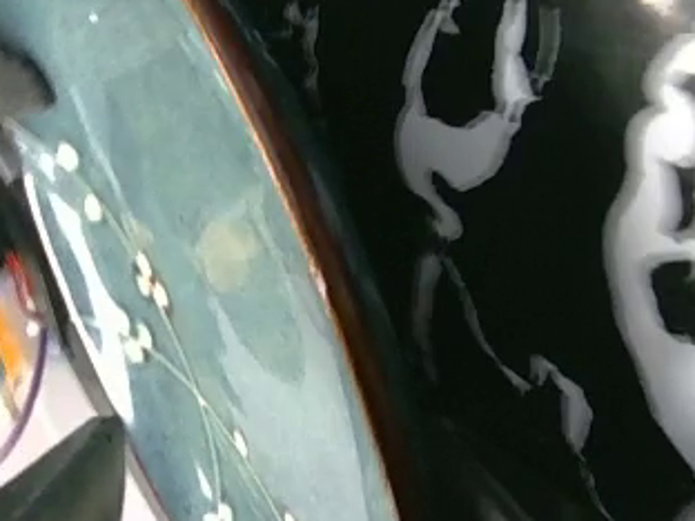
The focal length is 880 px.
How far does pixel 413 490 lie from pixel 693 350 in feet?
0.135

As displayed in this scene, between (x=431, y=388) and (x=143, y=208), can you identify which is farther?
(x=143, y=208)

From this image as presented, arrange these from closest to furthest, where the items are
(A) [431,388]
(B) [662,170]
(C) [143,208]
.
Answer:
(B) [662,170]
(A) [431,388]
(C) [143,208]

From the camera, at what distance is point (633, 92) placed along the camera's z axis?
0.089 m

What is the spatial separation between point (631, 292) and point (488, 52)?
32mm

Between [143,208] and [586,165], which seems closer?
[586,165]

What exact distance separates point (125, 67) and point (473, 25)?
0.348 ft

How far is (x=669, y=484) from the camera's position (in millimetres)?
105

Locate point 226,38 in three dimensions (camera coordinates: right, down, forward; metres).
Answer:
(-0.017, -0.030, 0.120)

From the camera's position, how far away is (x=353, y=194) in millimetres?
147

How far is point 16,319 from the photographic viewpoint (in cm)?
92.2

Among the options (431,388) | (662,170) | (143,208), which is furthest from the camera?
(143,208)

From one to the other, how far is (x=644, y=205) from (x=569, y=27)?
20 millimetres

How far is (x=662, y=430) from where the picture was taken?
0.102 metres

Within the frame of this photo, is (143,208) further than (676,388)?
Yes

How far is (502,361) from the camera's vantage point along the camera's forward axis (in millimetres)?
127

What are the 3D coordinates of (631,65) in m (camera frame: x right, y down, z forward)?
(0.028, -0.019, 0.089)

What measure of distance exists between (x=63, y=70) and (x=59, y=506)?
146mm

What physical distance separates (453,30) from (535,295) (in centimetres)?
3.5

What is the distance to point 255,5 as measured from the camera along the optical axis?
0.153 meters

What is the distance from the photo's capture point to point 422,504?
0.118 meters

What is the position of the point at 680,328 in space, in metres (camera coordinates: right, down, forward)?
(0.035, 0.007, 0.095)

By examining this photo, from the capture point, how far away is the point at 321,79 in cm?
14.2
